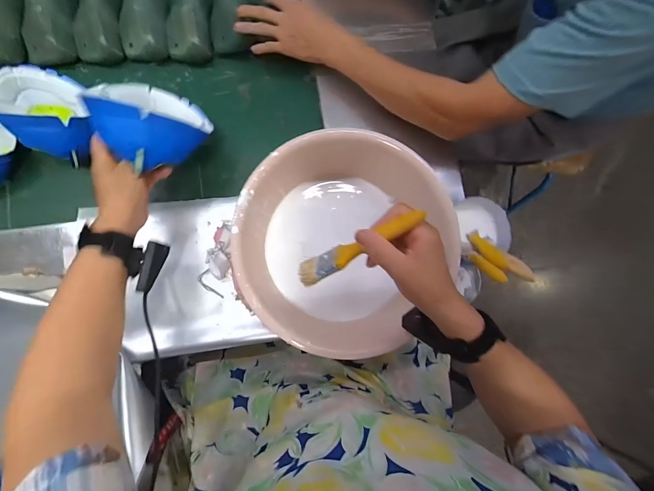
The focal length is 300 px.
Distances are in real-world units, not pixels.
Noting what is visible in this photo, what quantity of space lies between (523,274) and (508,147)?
1.389ft

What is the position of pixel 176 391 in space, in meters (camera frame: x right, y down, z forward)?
(-0.287, 0.277, 0.568)

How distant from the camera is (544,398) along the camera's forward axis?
1.032ft

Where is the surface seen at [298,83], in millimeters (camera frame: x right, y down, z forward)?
(-55, -315, 582)

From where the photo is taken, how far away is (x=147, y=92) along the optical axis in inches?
19.33

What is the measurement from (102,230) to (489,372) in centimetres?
48.0

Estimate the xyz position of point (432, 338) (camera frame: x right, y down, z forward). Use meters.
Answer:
(0.124, 0.109, 0.349)

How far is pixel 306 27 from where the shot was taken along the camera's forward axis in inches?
19.70

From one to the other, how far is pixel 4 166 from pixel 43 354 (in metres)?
0.411

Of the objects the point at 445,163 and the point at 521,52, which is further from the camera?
the point at 445,163

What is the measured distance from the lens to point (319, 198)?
521mm

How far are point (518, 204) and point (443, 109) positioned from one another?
92.9 cm

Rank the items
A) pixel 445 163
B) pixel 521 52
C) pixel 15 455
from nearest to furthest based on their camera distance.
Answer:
pixel 15 455 → pixel 521 52 → pixel 445 163

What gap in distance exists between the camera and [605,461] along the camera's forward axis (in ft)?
0.902

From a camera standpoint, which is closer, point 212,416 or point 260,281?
point 260,281

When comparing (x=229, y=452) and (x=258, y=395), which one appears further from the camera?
(x=258, y=395)

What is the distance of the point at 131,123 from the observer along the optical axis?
0.383 meters

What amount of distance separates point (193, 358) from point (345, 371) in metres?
0.288

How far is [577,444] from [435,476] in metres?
0.160

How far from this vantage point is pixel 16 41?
52.9 centimetres

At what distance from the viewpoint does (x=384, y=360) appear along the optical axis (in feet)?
1.716

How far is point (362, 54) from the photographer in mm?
511

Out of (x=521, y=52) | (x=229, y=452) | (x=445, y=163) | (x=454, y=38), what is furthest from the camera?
(x=454, y=38)
